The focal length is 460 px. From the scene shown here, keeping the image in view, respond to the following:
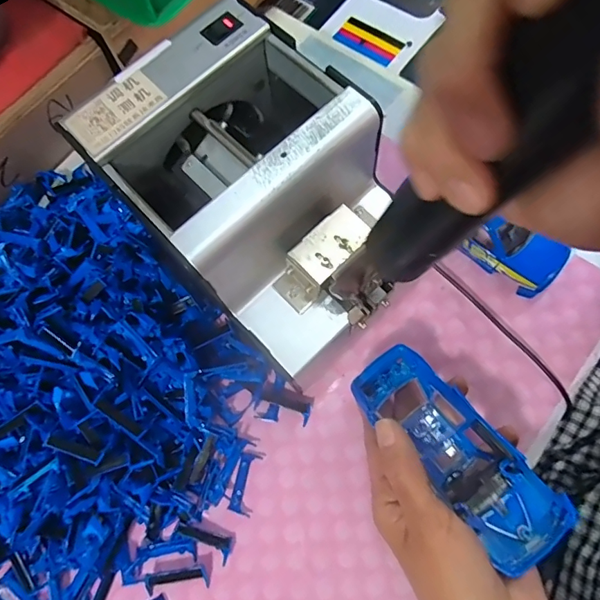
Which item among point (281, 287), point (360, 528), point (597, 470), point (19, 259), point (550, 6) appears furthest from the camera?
point (597, 470)

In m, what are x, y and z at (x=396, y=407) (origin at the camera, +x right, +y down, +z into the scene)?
(0.066, 0.073, 0.319)

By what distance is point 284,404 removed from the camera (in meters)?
0.327

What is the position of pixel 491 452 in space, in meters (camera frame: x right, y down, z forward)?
(0.113, 0.090, 0.276)

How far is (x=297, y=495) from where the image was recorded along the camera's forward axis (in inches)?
12.32

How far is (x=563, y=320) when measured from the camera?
1.102 ft

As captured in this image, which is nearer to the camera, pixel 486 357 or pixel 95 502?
pixel 95 502

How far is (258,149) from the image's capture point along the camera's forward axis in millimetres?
317

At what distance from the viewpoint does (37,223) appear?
34.3 cm

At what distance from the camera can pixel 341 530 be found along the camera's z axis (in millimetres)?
304

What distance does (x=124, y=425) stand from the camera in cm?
29.1

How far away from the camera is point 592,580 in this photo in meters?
0.339

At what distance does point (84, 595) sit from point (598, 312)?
398 mm

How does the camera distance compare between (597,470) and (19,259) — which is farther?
(597,470)

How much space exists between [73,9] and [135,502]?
1.166 ft

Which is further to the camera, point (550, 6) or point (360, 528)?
point (360, 528)

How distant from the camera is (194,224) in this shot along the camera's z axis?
214 millimetres

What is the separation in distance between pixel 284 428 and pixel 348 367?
0.203ft

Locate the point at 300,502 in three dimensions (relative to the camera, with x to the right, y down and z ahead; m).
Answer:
(0.000, 0.134, 0.312)

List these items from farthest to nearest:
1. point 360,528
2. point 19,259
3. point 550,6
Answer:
point 19,259 > point 360,528 > point 550,6

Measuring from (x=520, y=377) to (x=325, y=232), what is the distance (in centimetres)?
18.2

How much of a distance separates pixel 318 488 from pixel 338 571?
50mm

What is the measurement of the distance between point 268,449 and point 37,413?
14.9 centimetres
